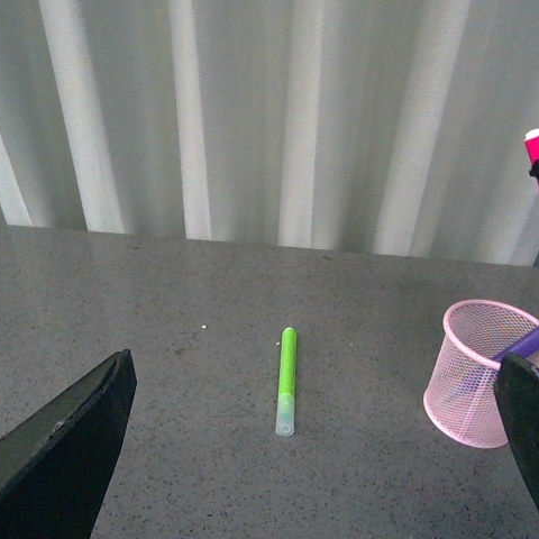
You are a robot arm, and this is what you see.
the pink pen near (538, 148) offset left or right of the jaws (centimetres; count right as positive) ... 18
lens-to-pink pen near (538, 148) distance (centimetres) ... 31
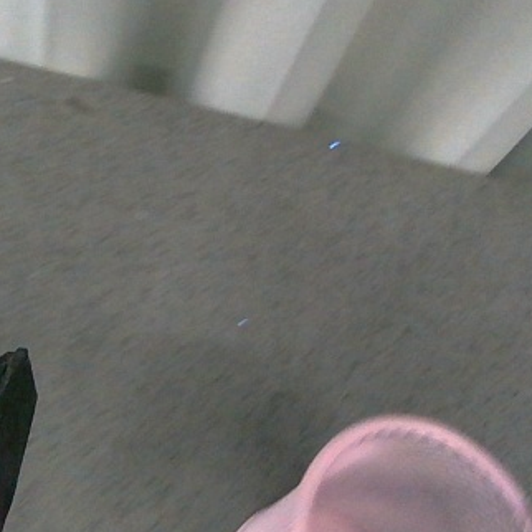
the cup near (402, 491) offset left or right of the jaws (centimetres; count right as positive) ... 5
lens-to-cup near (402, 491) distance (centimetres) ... 24
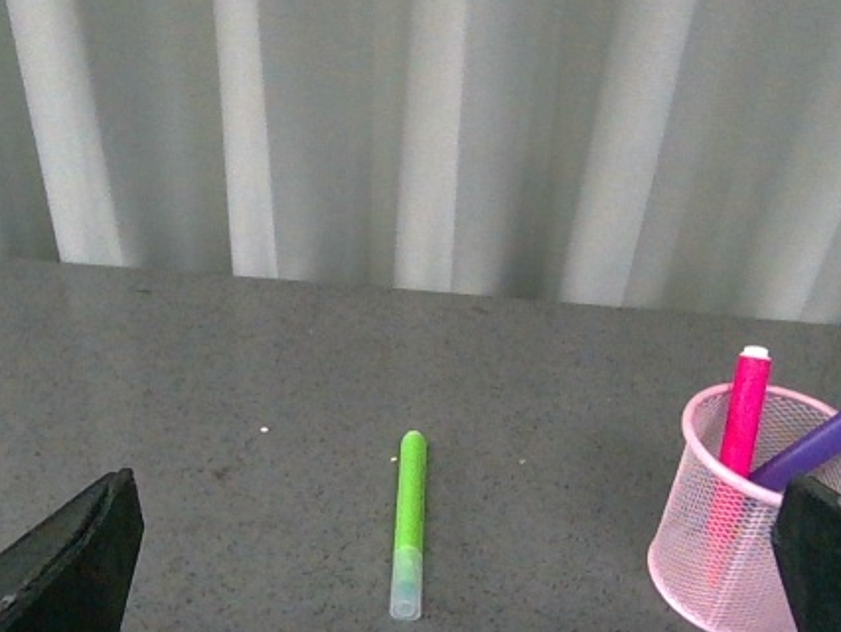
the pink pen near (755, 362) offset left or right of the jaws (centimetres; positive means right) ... 16
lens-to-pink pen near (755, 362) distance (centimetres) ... 34
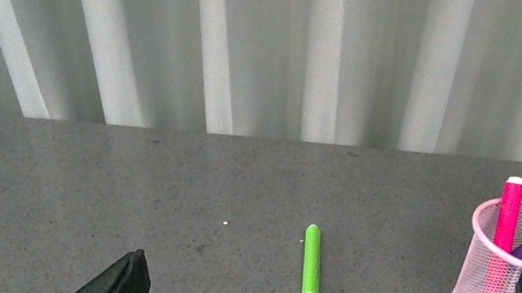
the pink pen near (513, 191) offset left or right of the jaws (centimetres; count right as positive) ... 16
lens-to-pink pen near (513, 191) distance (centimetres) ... 35
